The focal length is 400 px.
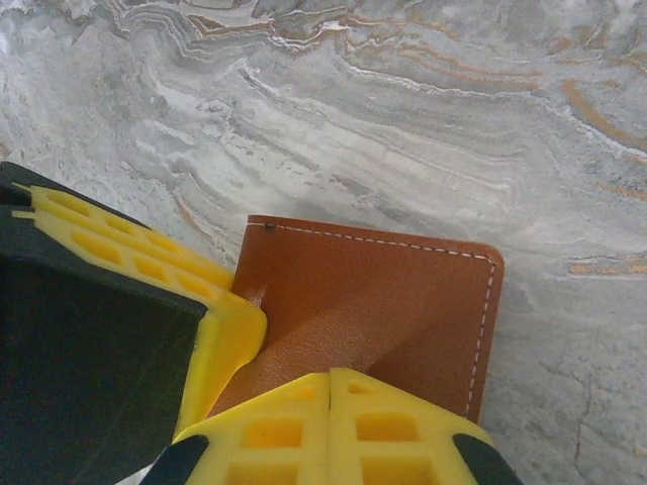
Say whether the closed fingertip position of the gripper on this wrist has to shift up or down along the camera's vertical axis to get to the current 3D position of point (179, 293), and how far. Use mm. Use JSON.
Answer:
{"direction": "up", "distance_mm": 25}

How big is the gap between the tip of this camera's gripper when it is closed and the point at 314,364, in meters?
0.012

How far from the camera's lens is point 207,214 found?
14.7 cm

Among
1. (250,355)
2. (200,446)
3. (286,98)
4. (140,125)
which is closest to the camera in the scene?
(200,446)

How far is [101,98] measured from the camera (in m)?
0.183

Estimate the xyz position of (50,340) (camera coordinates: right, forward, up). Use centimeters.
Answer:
(-4.4, 6.2, -1.5)

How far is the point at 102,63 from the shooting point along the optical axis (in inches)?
7.36

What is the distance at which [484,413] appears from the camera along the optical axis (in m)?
0.101

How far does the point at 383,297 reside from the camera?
98mm

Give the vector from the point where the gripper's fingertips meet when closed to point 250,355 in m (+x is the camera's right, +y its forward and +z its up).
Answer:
(-0.022, 0.016, 0.004)

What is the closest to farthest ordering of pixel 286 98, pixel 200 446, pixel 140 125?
pixel 200 446 < pixel 286 98 < pixel 140 125

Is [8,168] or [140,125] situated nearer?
[8,168]

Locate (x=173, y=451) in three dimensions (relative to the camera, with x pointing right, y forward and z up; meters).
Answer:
(-0.023, 0.061, -0.032)

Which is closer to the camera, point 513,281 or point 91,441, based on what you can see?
point 91,441

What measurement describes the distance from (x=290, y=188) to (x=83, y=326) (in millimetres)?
82

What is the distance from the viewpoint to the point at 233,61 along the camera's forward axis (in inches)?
6.07

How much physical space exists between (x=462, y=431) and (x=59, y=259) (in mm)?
71

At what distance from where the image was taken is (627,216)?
0.313 feet

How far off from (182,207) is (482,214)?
10.8cm

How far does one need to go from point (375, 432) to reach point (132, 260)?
61mm

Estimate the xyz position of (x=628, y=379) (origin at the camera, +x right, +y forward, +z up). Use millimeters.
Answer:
(70, 91, -32)

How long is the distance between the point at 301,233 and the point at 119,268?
0.161 ft

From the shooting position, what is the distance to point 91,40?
193 mm

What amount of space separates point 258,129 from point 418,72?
59mm

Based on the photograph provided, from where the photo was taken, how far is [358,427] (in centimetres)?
7.0

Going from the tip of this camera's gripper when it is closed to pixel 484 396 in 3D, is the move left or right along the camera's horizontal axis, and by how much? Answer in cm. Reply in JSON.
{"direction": "right", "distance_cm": 4.0}

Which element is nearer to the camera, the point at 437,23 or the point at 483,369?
the point at 483,369
